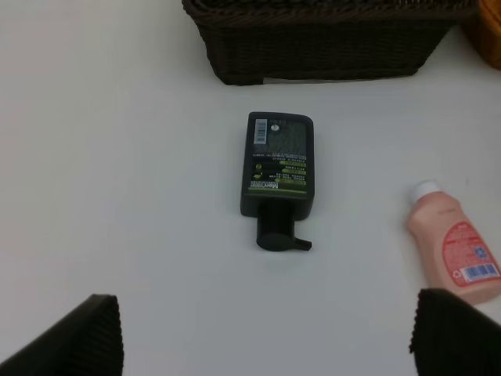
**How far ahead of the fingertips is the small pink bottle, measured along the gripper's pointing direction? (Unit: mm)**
219 mm

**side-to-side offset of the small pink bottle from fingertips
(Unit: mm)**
160 mm right

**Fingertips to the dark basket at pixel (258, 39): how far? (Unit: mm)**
389 mm

